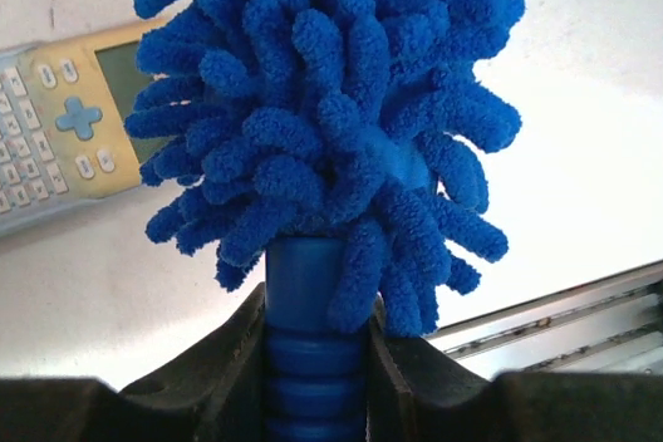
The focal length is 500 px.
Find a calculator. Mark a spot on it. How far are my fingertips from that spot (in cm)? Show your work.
Where the fingertips would meet: at (314, 296), depth ≈ 14.9 cm
Calculator: at (25, 142), depth ≈ 23.1 cm
Ahead = object depth − fingertip depth = 23.1 − 14.9 = 8.2 cm
Right of the fingertips ≈ -13.7 cm
Down from the fingertips ≈ -6.2 cm
Straight-line distance = √(ahead² + right² + down²) = √(8.2² + (-13.7)² + (-6.2)²) = 17.1 cm
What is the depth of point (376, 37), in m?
0.091
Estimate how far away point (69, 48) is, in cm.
23.9
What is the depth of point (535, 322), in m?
0.353
